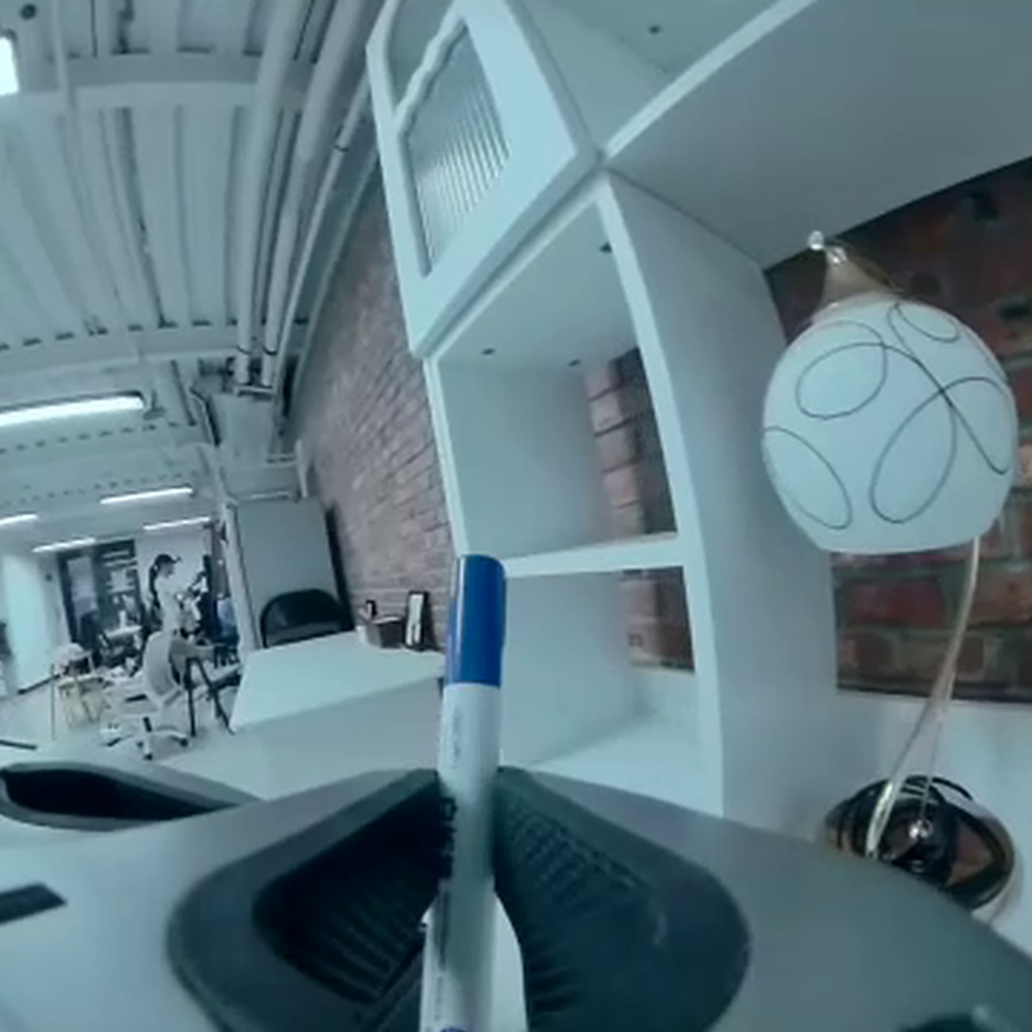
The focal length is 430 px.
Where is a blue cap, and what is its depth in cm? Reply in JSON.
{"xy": [475, 630], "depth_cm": 12.0}
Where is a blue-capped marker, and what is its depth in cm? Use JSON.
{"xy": [458, 950], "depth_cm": 9.4}
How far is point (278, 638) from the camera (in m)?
2.10
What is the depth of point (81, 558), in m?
3.25
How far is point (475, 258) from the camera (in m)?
0.32
